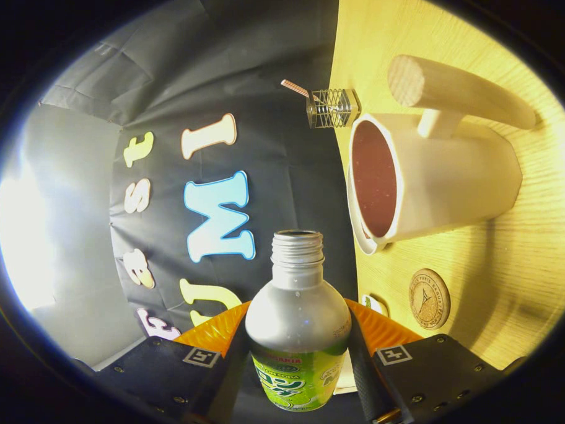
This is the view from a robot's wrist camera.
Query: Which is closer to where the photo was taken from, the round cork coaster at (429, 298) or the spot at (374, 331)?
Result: The spot at (374, 331), by the look of it.
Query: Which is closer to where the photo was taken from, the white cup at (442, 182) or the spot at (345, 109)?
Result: The white cup at (442, 182), by the look of it.
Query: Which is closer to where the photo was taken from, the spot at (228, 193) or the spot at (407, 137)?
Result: The spot at (407, 137), by the look of it.
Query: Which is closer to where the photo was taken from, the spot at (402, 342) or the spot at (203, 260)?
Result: The spot at (402, 342), by the look of it.
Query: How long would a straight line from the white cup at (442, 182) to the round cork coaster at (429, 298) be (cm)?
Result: The distance is about 20.9 centimetres.
